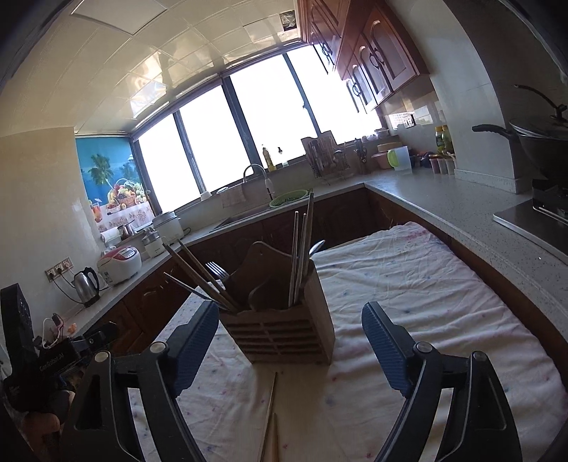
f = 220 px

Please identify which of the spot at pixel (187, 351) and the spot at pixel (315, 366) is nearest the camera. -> spot at pixel (187, 351)
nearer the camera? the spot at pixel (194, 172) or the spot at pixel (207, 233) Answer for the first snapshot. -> spot at pixel (207, 233)
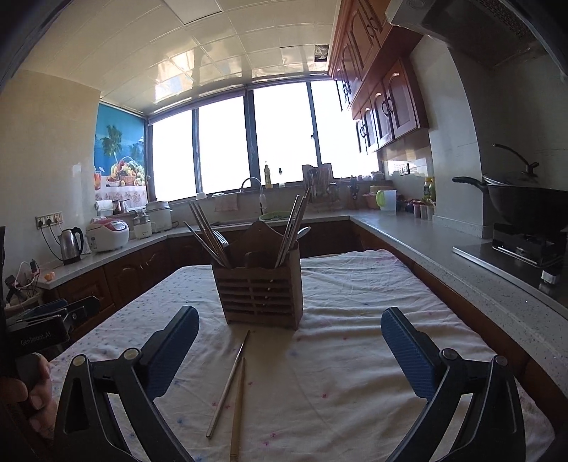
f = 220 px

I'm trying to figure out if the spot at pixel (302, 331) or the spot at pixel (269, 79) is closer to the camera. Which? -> spot at pixel (302, 331)
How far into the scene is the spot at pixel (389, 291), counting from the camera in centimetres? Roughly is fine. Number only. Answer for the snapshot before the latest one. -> 38
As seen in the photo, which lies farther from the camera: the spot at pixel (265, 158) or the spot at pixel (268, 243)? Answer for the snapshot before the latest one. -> spot at pixel (265, 158)
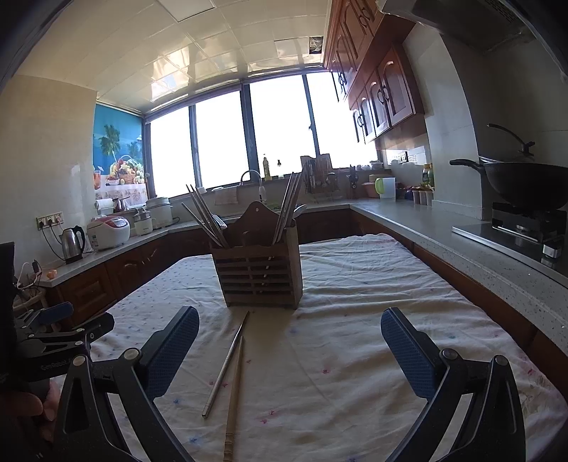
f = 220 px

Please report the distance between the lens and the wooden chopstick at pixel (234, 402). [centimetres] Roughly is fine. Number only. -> 18
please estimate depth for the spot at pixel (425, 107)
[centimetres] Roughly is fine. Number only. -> 71
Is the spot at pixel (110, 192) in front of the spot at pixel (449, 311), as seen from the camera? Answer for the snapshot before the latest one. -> No.
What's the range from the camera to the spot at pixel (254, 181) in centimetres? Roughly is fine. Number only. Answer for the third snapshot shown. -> 204
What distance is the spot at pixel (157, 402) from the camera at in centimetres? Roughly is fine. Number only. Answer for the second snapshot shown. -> 19
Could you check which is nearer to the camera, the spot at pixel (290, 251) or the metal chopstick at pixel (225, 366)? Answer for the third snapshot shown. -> metal chopstick at pixel (225, 366)
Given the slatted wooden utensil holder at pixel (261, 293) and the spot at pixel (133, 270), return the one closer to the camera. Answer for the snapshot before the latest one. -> slatted wooden utensil holder at pixel (261, 293)
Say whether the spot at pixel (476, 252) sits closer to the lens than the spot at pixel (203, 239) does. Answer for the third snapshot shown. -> Yes.
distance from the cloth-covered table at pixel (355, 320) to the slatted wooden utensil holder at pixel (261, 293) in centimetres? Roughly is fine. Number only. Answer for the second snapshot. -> 17
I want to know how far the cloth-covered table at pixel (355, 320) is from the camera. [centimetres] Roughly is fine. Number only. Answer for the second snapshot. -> 36
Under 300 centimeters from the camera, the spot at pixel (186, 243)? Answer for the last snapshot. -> Yes.
